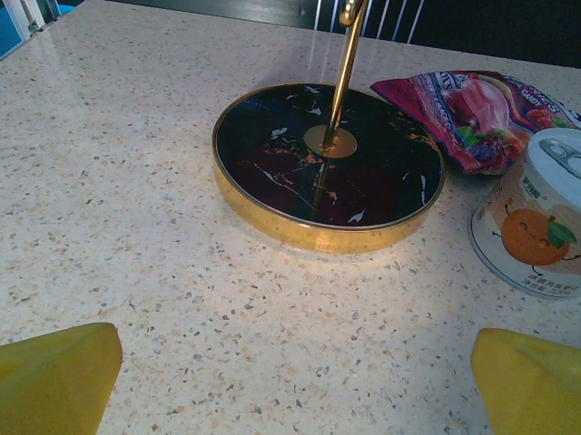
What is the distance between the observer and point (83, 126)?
252 millimetres

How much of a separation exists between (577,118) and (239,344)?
1.001 feet

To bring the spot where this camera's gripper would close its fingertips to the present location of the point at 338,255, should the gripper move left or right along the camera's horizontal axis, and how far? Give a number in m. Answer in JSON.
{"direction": "right", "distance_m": 0.026}

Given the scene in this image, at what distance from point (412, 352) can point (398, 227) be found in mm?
65

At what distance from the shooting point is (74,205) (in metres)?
0.20

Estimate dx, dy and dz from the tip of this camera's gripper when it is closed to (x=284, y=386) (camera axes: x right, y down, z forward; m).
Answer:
(-0.004, 0.039, 0.059)

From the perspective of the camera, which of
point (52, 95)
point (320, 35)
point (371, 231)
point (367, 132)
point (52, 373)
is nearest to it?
point (52, 373)

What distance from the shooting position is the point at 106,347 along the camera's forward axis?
0.292ft

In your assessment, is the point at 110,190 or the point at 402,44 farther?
the point at 402,44

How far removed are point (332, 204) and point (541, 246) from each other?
0.354 feet

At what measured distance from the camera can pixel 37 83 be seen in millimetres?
280

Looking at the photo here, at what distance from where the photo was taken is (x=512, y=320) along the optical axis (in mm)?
186

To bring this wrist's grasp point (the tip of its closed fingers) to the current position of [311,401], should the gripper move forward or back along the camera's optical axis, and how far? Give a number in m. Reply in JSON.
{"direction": "forward", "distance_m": 0.057}

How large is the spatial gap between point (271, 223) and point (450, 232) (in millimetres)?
115

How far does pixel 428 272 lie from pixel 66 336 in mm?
177

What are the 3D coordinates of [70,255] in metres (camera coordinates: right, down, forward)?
(-0.115, 0.020, 0.183)

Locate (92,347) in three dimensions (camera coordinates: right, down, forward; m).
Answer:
(-0.047, 0.031, 0.083)

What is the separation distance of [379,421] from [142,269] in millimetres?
132

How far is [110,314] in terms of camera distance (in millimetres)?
164

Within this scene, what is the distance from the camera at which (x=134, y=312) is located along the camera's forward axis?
16.6 centimetres

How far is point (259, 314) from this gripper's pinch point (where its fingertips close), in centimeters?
8.2

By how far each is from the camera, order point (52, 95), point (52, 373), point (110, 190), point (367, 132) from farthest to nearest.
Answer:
1. point (52, 95)
2. point (367, 132)
3. point (110, 190)
4. point (52, 373)

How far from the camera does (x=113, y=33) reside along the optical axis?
0.35 metres

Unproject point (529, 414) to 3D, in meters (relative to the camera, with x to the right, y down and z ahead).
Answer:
(0.049, 0.041, 0.072)

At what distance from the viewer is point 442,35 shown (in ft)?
1.33

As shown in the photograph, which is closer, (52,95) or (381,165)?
(381,165)

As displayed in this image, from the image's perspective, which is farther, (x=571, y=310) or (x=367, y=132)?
(x=367, y=132)
